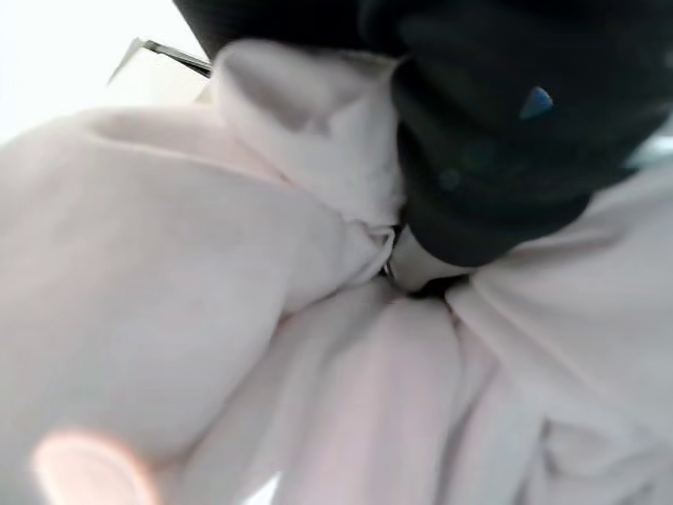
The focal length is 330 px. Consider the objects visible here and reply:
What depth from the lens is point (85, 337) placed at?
2.97 inches

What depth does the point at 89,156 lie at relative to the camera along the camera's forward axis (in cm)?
9.0

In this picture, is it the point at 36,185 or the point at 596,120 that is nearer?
the point at 596,120

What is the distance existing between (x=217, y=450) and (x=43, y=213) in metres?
0.08

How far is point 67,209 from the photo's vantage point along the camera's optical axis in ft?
0.28

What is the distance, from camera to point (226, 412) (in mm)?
92

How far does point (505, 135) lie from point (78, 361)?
0.11 meters

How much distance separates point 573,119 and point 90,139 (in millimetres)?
121

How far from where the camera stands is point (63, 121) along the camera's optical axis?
0.308ft

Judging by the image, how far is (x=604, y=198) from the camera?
0.08 meters

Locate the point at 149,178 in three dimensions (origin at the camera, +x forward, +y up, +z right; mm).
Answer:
(89, 25, -53)

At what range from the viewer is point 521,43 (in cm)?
5.8

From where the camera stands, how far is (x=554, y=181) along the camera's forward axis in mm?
75

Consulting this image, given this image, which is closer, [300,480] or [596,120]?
[596,120]

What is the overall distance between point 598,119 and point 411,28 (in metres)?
0.04

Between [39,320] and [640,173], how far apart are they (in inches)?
5.93

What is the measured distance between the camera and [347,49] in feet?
0.25

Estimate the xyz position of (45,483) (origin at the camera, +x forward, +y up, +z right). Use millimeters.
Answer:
(72, -48, -68)

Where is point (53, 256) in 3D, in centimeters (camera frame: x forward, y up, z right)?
(8.1, 0.4, -7.3)
